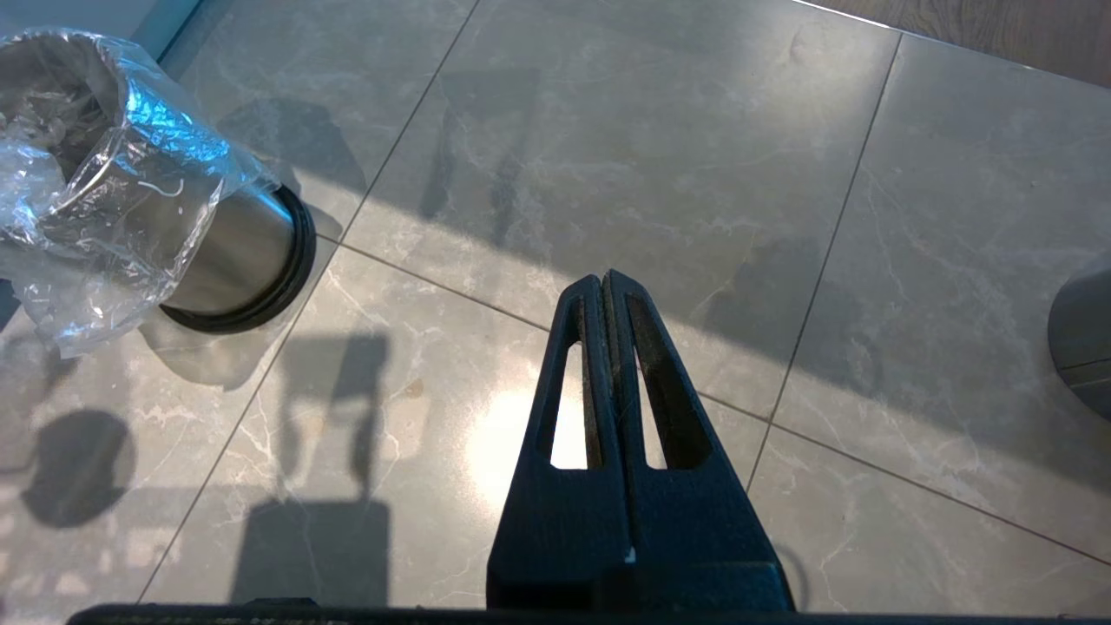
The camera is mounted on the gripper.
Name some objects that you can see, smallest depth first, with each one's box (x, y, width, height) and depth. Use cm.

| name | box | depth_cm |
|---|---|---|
| clear plastic bag | [0, 29, 276, 329] | 46.2 |
| gray cylindrical object | [1048, 253, 63, 165] | 61.6 |
| gray cylindrical object | [166, 185, 127, 129] | 63.1 |
| metal trash can | [161, 184, 155, 149] | 65.2 |

